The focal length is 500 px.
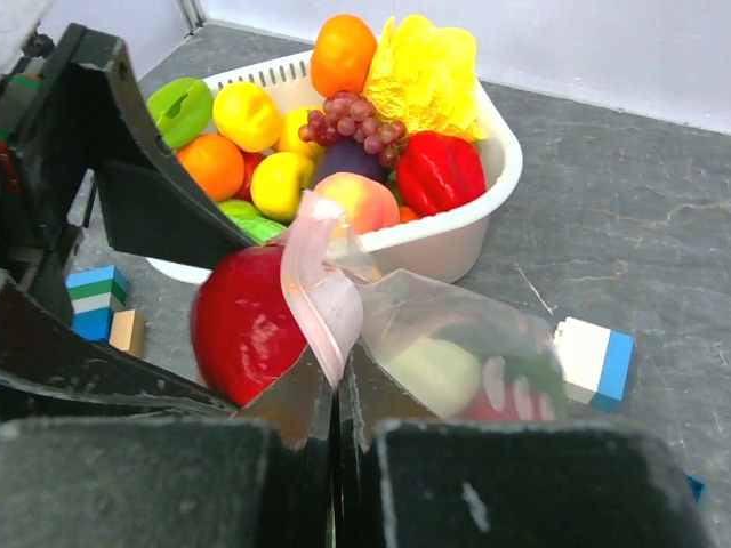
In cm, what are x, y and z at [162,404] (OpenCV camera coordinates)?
(-6.7, 4.3, 15.9)

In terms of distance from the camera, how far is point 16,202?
142 mm

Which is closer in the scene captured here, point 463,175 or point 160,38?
point 463,175

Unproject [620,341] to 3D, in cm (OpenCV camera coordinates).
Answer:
(22.4, 6.0, 44.3)

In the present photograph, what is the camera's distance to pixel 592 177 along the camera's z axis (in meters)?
0.597

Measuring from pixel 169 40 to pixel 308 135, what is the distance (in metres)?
0.632

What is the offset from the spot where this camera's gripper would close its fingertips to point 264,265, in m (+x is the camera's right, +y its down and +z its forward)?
(-0.031, -0.021, 0.044)

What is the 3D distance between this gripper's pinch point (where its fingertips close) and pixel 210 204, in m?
0.093

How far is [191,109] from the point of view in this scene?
491mm

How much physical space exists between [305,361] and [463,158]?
1.208 feet

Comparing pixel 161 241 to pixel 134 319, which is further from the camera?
pixel 134 319

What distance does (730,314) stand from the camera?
48.2 centimetres

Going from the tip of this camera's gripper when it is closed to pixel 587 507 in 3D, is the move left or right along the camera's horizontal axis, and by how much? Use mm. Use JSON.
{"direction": "right", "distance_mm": 22}

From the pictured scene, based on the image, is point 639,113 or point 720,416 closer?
point 720,416

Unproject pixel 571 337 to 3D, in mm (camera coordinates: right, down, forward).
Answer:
(184, 57, 451)

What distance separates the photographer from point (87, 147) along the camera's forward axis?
174mm

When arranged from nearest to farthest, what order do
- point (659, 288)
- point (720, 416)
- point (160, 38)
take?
point (720, 416), point (659, 288), point (160, 38)

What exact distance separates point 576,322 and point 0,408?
442 mm

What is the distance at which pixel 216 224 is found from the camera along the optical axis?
20.9cm

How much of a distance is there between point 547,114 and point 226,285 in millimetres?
602

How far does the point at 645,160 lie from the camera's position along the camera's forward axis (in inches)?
23.81

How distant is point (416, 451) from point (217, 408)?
16.2 centimetres

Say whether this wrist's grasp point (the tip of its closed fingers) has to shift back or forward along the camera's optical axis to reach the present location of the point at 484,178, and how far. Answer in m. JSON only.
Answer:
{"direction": "forward", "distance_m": 0.294}

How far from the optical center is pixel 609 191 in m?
0.583

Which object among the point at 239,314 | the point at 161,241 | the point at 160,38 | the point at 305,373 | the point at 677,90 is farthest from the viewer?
the point at 160,38

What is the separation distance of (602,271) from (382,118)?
0.277 meters

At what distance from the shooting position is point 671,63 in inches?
24.12
